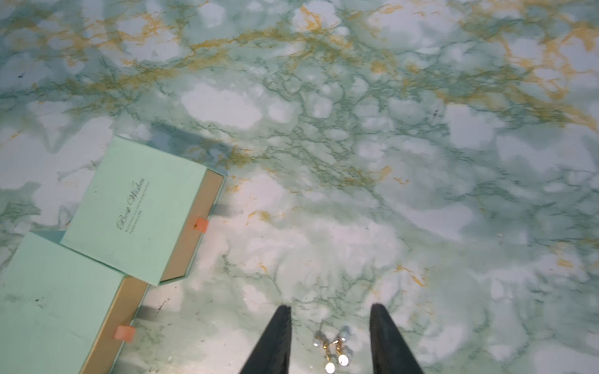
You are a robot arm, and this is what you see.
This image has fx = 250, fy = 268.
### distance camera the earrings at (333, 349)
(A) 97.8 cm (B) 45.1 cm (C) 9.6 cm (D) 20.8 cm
D

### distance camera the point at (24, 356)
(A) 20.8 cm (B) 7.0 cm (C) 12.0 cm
A

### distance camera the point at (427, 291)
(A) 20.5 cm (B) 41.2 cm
A

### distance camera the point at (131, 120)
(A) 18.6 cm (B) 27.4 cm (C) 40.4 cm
B

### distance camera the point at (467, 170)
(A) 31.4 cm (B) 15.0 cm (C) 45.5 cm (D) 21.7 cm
D

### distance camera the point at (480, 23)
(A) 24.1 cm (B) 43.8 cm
A

